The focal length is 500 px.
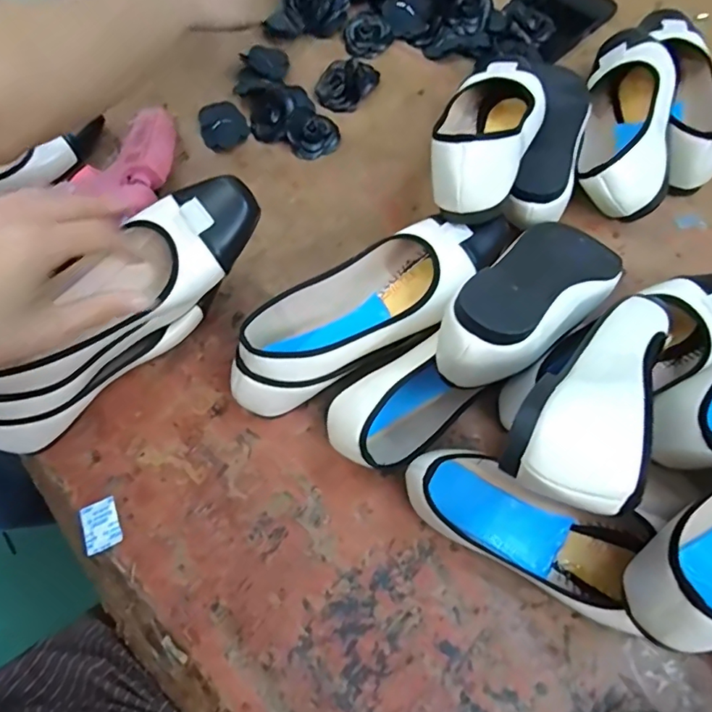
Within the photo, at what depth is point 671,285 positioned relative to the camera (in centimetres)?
43.8

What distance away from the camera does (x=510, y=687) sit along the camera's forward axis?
0.368m

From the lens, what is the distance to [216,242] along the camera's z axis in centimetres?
38.3

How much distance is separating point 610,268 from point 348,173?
28.6 centimetres

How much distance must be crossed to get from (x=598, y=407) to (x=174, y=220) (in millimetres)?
313

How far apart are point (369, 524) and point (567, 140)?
0.402 metres

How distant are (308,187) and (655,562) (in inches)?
18.00

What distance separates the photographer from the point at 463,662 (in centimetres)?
37.7

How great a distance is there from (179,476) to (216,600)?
0.348 feet

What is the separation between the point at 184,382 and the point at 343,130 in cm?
33.8

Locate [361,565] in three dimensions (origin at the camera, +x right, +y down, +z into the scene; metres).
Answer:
(0.005, 0.169, 0.406)

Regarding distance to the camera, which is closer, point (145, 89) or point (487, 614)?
point (487, 614)

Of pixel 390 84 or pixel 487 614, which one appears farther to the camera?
pixel 390 84

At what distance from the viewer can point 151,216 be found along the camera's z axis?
389 mm

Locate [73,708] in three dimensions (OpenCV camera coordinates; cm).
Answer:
(-22.7, 28.4, 40.6)

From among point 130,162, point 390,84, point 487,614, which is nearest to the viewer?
point 487,614

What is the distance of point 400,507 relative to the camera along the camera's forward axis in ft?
1.382

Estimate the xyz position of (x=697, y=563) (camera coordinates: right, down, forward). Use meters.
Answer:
(0.228, 0.139, 0.336)

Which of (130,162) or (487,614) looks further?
(130,162)

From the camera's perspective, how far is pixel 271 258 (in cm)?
52.2

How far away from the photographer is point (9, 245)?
0.782ft

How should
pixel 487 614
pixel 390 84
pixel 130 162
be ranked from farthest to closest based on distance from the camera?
1. pixel 390 84
2. pixel 130 162
3. pixel 487 614

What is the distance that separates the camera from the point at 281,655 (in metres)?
0.384
